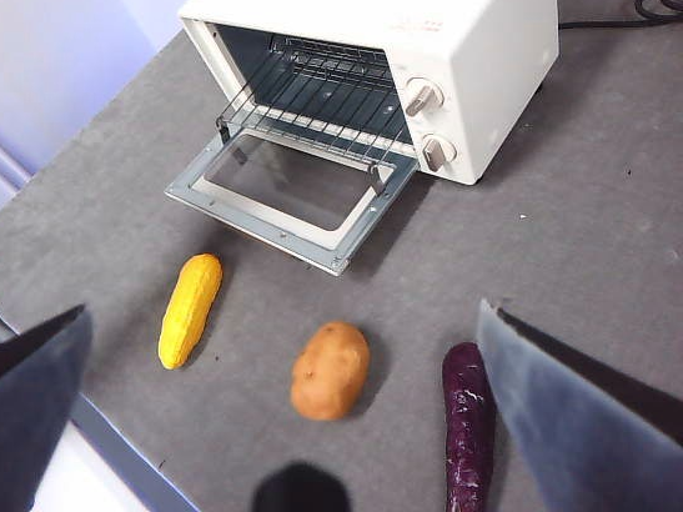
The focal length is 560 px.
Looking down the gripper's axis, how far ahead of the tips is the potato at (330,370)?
approximately 29.4 centimetres

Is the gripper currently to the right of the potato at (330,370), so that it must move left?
no

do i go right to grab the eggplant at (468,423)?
yes

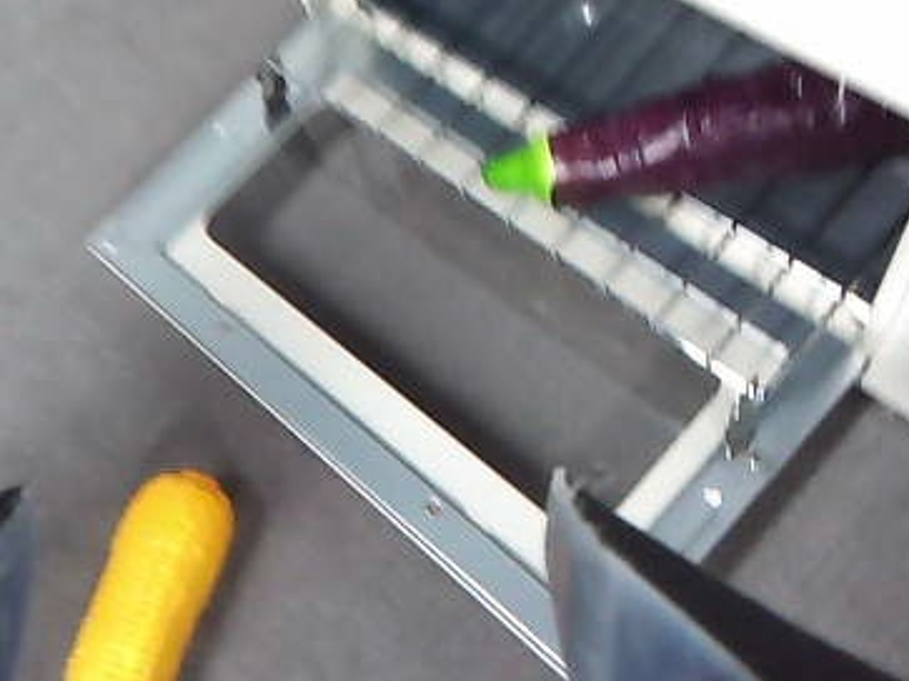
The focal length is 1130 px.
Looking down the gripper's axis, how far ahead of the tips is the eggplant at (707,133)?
approximately 26.5 centimetres

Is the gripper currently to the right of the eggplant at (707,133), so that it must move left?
no

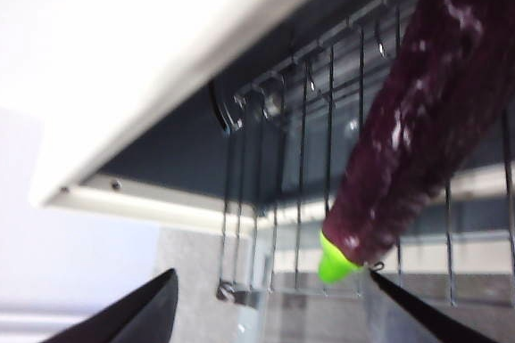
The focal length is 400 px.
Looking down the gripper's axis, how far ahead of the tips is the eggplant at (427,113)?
approximately 2.4 centimetres

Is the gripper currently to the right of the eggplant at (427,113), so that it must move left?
no

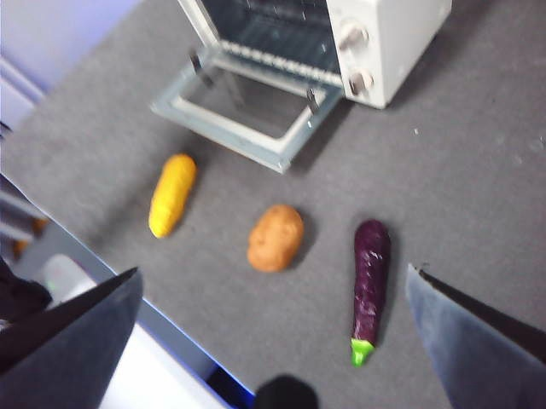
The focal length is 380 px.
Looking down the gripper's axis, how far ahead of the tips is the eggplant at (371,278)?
approximately 26.1 centimetres

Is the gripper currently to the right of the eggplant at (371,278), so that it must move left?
no

